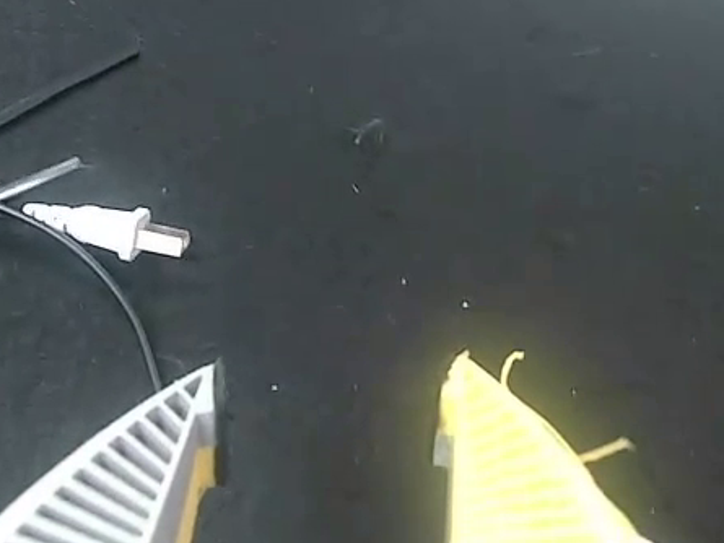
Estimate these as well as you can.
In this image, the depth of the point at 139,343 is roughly 0.228 metres.
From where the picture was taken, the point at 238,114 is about 0.295 metres away.
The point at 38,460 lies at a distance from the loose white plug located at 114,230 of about 0.074 metres.
